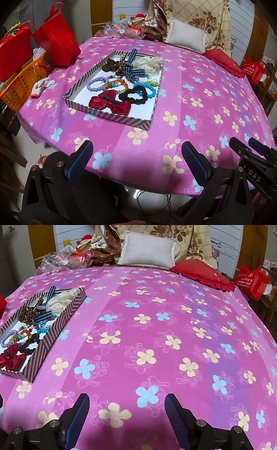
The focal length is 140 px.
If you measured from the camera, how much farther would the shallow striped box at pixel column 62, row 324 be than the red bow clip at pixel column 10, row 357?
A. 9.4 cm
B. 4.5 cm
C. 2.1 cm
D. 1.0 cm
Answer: A.
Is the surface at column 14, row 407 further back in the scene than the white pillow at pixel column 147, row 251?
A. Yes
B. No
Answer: B.
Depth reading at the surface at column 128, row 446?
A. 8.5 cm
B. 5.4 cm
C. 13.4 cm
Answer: C.
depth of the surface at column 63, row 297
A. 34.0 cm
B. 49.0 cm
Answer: A.
